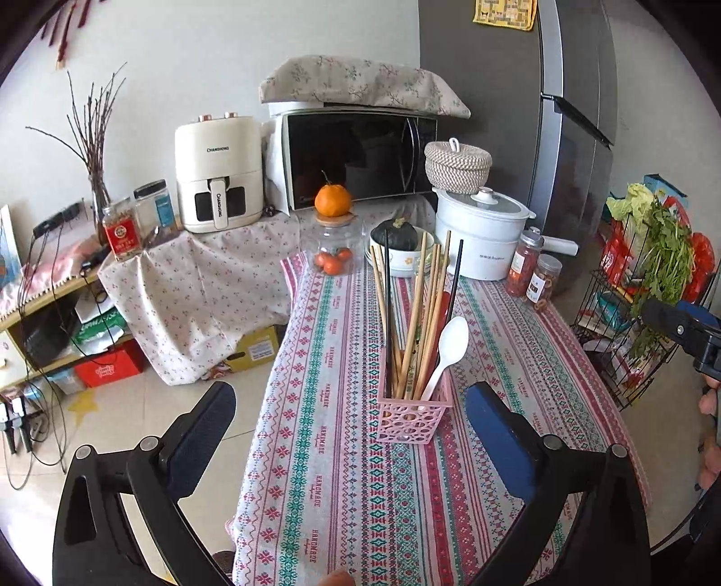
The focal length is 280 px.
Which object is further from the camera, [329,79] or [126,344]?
[126,344]

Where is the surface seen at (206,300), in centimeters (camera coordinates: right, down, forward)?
(-40.2, -1.0, 68.9)

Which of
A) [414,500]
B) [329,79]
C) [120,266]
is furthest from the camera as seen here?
[120,266]

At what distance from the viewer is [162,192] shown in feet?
1.758

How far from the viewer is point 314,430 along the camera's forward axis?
0.337 meters

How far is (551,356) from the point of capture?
0.419 m

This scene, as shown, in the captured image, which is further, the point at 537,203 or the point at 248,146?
the point at 537,203

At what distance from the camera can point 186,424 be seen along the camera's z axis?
71 millimetres

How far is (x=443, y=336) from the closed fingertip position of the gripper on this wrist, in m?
0.197

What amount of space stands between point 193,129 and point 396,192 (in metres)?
0.591

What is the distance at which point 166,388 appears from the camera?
0.709 metres

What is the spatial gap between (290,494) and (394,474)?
125mm

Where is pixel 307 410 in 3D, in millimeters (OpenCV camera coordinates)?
(-62, 147, 361)

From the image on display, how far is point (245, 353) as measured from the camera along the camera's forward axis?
77.0cm

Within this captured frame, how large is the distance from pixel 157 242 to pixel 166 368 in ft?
1.196

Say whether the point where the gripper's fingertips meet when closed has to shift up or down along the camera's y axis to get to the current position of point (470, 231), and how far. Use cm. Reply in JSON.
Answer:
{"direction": "up", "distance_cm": 19.1}

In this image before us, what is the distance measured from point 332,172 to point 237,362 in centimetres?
59.9

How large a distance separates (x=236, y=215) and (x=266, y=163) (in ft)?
0.570

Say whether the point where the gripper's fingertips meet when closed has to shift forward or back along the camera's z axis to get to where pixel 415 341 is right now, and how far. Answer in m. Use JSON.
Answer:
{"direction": "forward", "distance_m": 0.178}

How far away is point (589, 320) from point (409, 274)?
51.7 cm

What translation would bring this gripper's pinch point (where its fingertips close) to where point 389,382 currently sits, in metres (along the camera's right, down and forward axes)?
(0.042, 0.055, 0.176)

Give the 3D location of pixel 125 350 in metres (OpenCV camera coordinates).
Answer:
(-0.740, 0.149, 0.671)

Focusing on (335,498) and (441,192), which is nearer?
(335,498)

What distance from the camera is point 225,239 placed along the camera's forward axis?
64.5 centimetres

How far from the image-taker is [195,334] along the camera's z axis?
2.146 feet

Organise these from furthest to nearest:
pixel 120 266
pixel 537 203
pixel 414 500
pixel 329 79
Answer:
pixel 537 203
pixel 120 266
pixel 329 79
pixel 414 500

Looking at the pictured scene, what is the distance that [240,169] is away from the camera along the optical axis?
0.585 meters
